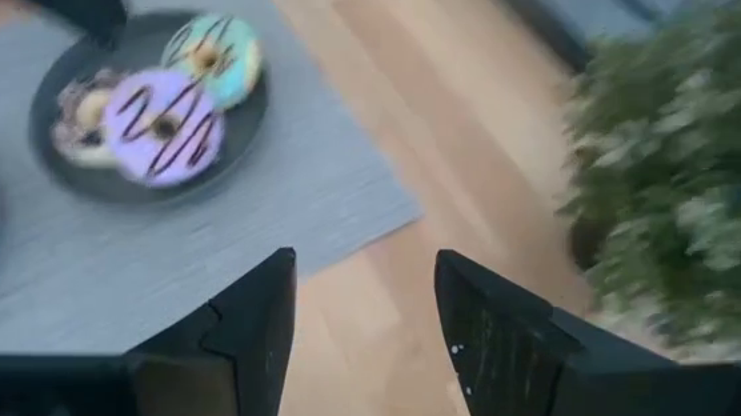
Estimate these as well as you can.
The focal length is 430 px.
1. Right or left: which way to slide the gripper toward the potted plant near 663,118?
right
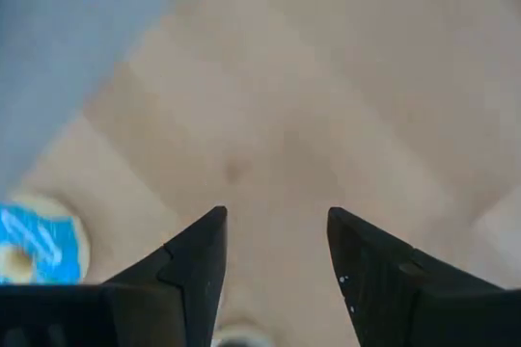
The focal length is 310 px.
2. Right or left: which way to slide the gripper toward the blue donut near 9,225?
left
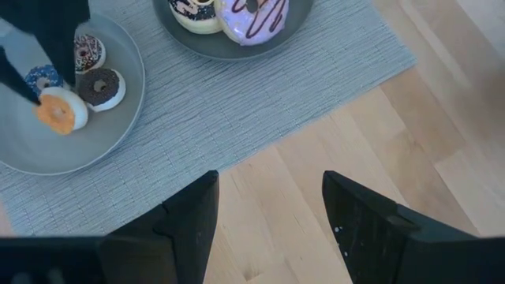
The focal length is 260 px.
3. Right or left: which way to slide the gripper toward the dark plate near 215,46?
left
